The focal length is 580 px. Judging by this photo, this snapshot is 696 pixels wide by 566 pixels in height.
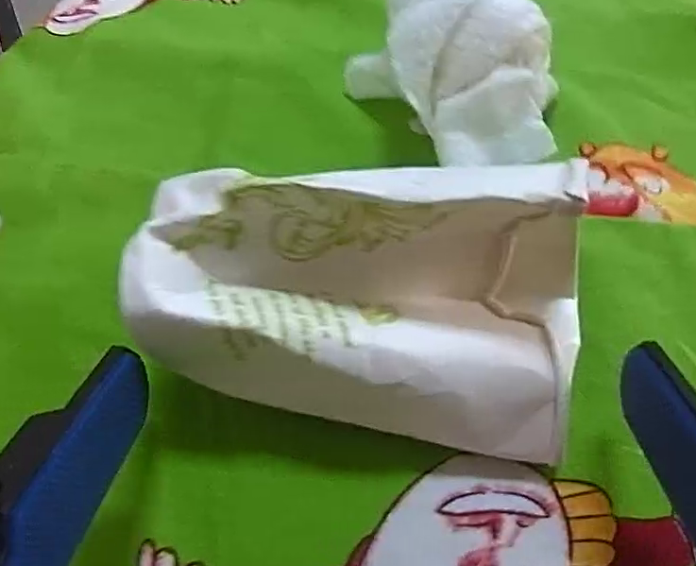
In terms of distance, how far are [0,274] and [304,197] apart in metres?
0.105

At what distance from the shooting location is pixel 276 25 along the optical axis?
8.46 inches

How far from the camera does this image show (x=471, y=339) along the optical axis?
0.368 ft

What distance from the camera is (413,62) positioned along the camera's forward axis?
0.153 meters

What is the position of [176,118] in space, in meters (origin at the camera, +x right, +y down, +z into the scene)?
(-0.058, -0.053, 0.183)

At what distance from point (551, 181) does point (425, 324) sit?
0.121ft

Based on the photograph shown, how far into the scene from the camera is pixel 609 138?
180mm

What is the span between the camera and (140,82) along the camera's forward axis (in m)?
0.194

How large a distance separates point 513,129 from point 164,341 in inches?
4.28

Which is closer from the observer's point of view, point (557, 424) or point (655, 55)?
point (557, 424)

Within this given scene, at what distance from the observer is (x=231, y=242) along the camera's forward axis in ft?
0.373

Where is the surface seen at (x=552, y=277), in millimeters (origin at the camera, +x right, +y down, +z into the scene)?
(41, 0, 113)

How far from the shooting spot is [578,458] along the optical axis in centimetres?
12.4

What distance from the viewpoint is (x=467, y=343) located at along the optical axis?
11.1 cm

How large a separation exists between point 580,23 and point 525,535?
20.8cm

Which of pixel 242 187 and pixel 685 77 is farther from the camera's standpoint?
pixel 685 77

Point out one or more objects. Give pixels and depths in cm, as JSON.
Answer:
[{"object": "crumpled white paper bag", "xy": [357, 295], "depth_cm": 11.8}, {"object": "crumpled white tissue", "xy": [471, 70], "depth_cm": 15.0}]
